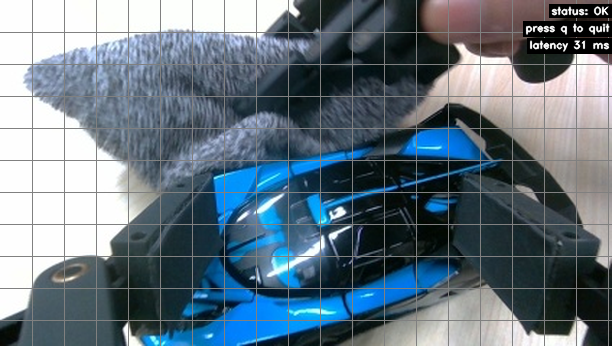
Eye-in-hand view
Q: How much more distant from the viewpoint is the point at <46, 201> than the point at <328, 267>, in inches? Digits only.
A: 1.6
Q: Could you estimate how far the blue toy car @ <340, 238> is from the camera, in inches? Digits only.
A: 3.6
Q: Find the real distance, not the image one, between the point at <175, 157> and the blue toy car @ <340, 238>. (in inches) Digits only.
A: 2.7
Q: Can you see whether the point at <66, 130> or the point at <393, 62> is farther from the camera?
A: point at <66, 130>
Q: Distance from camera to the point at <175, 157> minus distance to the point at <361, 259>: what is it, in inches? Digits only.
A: 1.0
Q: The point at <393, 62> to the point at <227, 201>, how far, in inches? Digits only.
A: 2.8
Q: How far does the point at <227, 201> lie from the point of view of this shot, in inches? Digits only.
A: 4.3
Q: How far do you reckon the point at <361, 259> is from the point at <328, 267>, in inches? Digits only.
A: 0.4
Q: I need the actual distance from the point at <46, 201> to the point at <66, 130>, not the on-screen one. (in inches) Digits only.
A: 1.7
